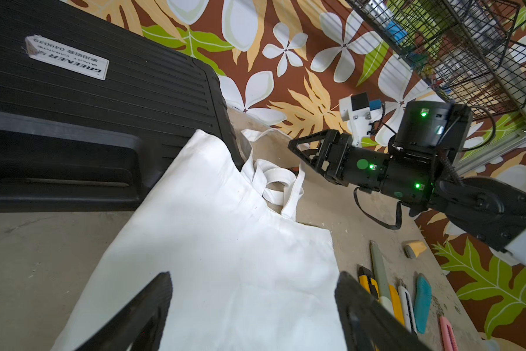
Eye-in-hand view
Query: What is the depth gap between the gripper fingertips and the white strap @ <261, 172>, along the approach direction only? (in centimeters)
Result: 21.0
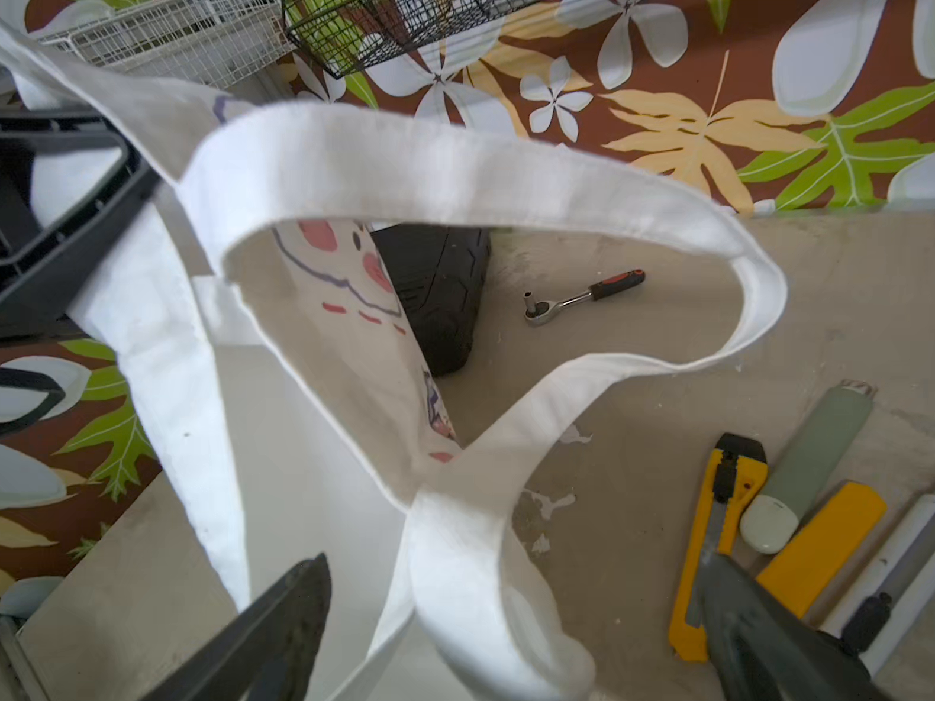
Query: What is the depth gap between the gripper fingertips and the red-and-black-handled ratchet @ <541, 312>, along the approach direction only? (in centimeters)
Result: 39.7
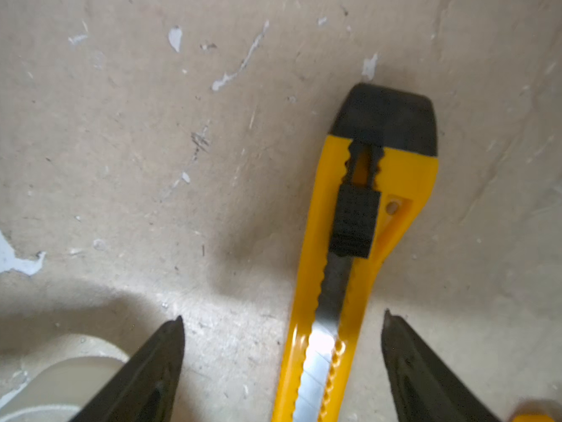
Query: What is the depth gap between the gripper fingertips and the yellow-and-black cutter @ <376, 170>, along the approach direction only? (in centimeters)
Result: 2.3
